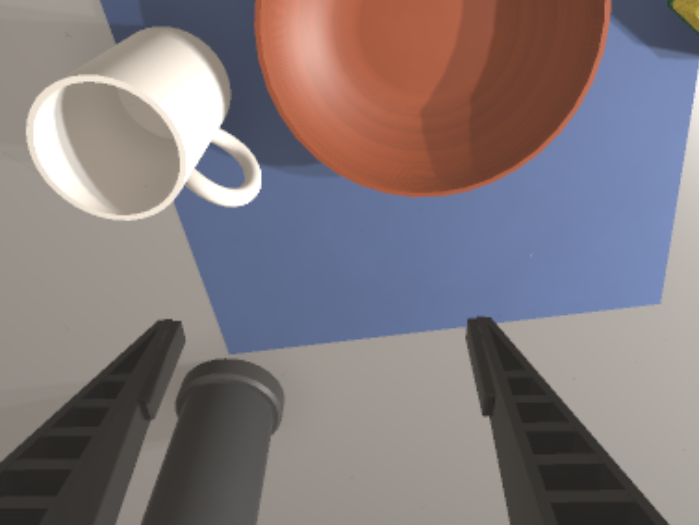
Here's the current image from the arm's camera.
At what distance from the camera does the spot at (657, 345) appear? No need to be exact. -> 0.47 m
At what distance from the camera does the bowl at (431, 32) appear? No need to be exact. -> 0.33 m
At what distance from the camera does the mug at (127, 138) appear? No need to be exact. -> 0.35 m
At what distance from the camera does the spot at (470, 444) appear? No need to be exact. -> 0.54 m
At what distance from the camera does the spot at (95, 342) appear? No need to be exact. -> 0.47 m
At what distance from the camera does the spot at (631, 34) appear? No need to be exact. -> 0.33 m
